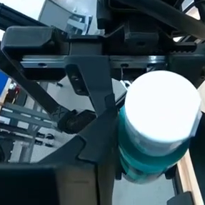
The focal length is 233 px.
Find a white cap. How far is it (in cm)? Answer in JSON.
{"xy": [160, 114], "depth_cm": 8.0}
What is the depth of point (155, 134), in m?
0.076
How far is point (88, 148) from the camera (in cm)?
6.6
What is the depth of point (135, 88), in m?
0.084
